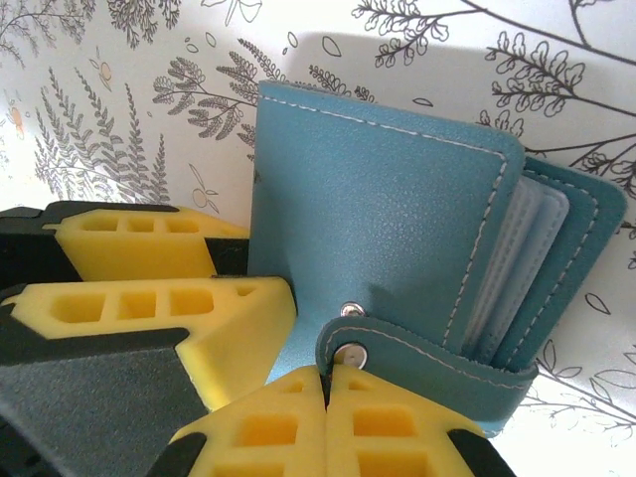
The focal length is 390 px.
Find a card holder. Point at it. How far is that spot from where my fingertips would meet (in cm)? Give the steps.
Where the fingertips would meet: pixel (325, 386), depth ≈ 9.3 cm
Card holder: pixel (381, 203), depth ≈ 8.4 cm
Ahead = object depth − fingertip depth = 8.4 − 9.3 = -0.9 cm
Right of the fingertips ≈ 1.2 cm
Down from the fingertips ≈ -4.3 cm
Distance = √(ahead² + right² + down²) = √((-0.9)² + 1.2² + (-4.3)²) = 4.6 cm
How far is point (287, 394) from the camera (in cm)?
7.6
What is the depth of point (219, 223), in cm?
13.2
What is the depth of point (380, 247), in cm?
8.7
